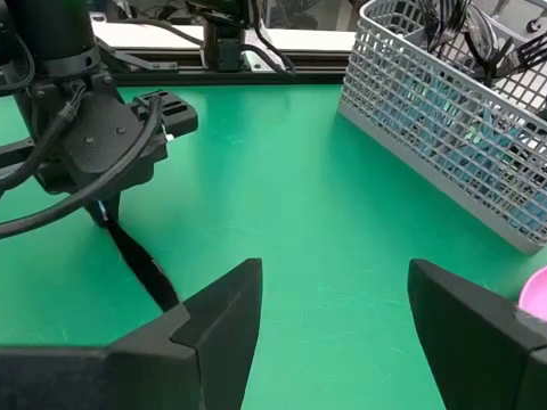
Q1. Is the surface at (204,305) more in the foreground than the surface at (193,162)? Return a boolean.
A1. true

Q2. Range to the surface at (400,247)? Answer in centimeters. Number only.
A2. 36.4

Q3. Which one is more in the foreground, the surface at (29,43) or the surface at (447,131)?
A3. surface at (29,43)

Q4. how far away is the surface at (410,51) from the surface at (400,247)
Answer in centimeters. Number only.
A4. 21.0

Q5. What's the depth of the surface at (501,239) in this frame? Answer in centimeters. Number only.
A5. 38.5

Q6. Tell me how far it is between the surface at (501,239) and the surface at (193,162). Answer in centimeters. Number only.
A6. 35.1

